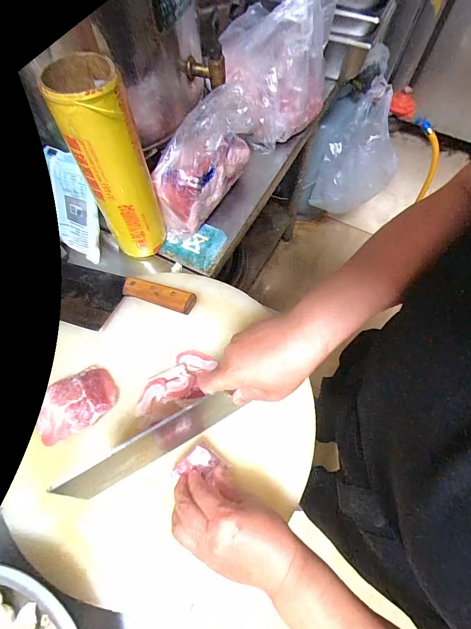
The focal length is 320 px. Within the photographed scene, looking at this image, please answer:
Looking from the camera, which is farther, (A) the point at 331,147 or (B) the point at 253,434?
(A) the point at 331,147

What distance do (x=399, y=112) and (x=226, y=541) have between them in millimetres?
1187

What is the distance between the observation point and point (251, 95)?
555mm

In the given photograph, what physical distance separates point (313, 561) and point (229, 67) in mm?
739

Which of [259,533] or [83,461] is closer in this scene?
[259,533]

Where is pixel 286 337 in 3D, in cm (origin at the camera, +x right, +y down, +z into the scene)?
(4.5, 2.0, 28.2)

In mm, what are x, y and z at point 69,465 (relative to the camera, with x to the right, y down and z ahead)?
(-206, 187, 395)

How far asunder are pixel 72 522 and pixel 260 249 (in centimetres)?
121.6

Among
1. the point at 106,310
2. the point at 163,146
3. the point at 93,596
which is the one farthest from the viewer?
the point at 163,146

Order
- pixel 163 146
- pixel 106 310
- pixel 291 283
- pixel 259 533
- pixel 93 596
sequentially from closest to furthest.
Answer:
pixel 259 533
pixel 93 596
pixel 106 310
pixel 163 146
pixel 291 283

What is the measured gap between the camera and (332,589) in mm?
268

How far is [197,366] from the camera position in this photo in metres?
0.443

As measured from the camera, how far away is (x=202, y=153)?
0.497 m

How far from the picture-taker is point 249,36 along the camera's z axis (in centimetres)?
55.0

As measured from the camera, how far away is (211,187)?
1.741ft

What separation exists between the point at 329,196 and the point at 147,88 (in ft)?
2.728

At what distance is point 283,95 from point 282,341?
54.2cm

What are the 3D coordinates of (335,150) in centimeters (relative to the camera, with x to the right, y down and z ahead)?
(34.2, -56.1, 109.1)

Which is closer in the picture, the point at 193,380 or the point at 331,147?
the point at 193,380

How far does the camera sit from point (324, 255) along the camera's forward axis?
1.466 m

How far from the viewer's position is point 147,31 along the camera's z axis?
432mm

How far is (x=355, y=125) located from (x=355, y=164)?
0.380 ft

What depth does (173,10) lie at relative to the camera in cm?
43.0
